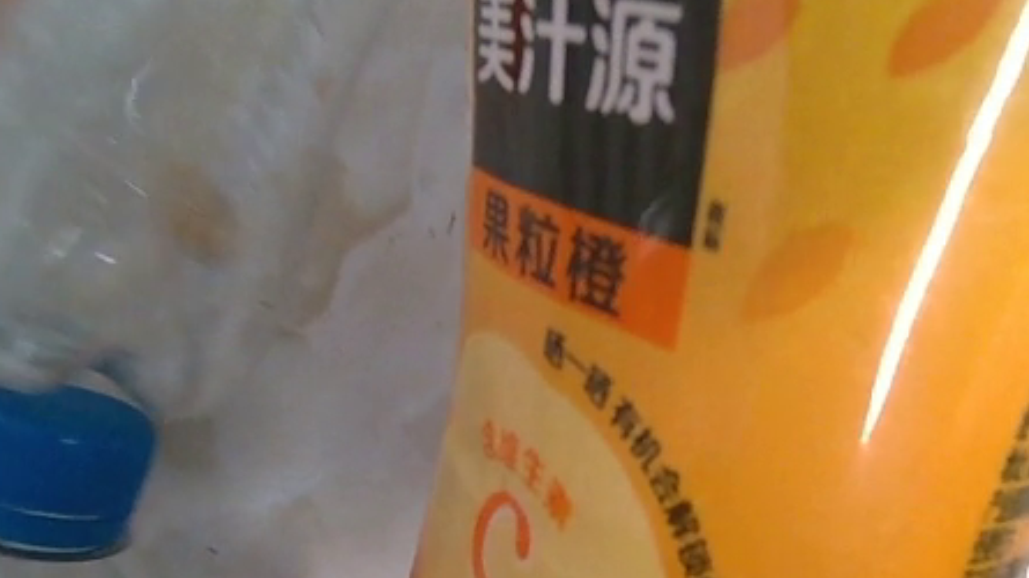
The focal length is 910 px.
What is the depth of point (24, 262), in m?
0.19
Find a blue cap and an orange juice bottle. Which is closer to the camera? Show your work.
Blue cap: at (45, 470), depth ≈ 14.9 cm
Orange juice bottle: at (872, 100), depth ≈ 4.5 cm
Depths: 4.5 < 14.9
Answer: orange juice bottle
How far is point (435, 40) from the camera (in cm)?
18.1
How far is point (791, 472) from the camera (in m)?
0.05
